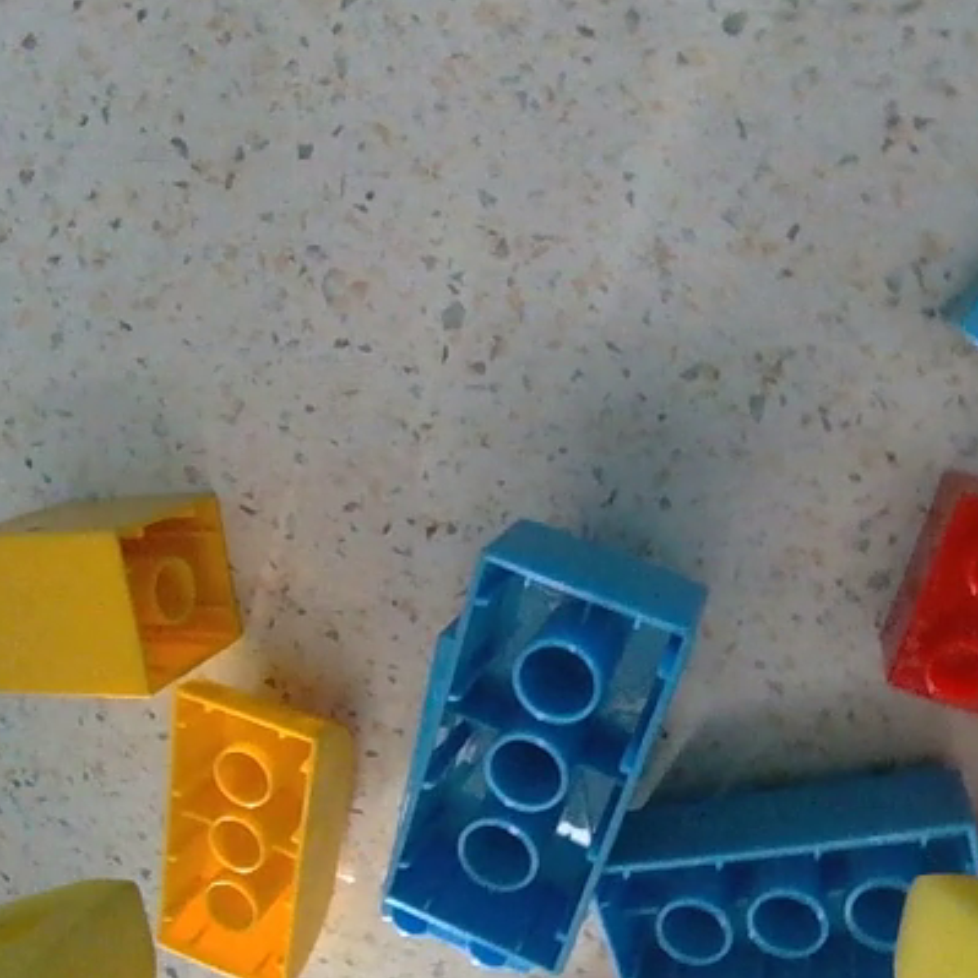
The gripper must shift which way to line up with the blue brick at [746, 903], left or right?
Right.

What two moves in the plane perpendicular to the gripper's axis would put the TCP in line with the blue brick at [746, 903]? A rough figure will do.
Right 4 centimeters, then down 5 centimeters.

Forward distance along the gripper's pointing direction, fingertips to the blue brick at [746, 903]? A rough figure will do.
Approx. 5 centimeters.

